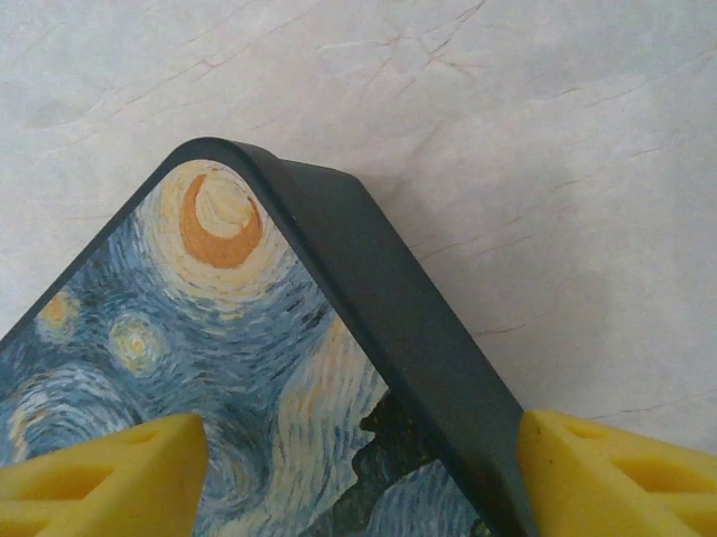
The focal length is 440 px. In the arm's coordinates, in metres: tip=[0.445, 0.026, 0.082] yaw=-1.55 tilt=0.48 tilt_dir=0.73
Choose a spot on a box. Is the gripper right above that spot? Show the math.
Box: at (381, 302)
Spot straight below the gripper: (360, 435)
Gap right in the image ~ 0.003 m
Gap up in the image ~ 0.027 m
Image right, in the arm's axes = (cos(yaw), sin(yaw)) = (cos(-1.55), sin(-1.55)) = (0.021, -1.000)
Image up, in the arm's axes = (-sin(yaw), cos(yaw)) = (1.000, 0.021)
Move = gap right * image right + gap up * image up = 0.003 * (0.021, -1.000) + 0.027 * (1.000, 0.021) = (0.027, -0.002) m
Goal = tip + move = (0.445, 0.026) + (0.027, -0.002) = (0.472, 0.024) m
Distance to move = sqrt(0.027**2 + (-0.002)**2) = 0.027 m
Lined up (within 0.02 m)? 0.027 >= 0.02, so no
